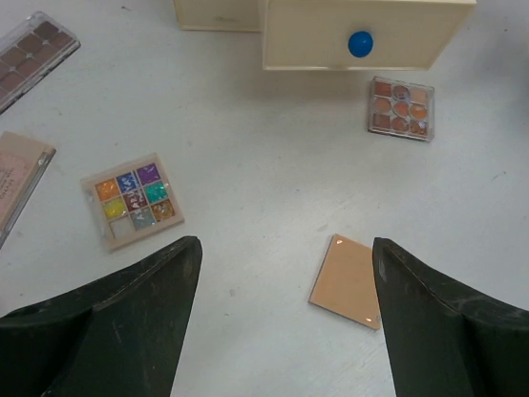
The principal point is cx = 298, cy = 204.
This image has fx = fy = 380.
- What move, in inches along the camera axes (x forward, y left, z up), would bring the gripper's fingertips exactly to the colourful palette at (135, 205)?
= [7.5, 5.6, 0.6]
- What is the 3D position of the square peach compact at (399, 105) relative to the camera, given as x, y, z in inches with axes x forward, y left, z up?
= [16.1, -4.3, 4.2]
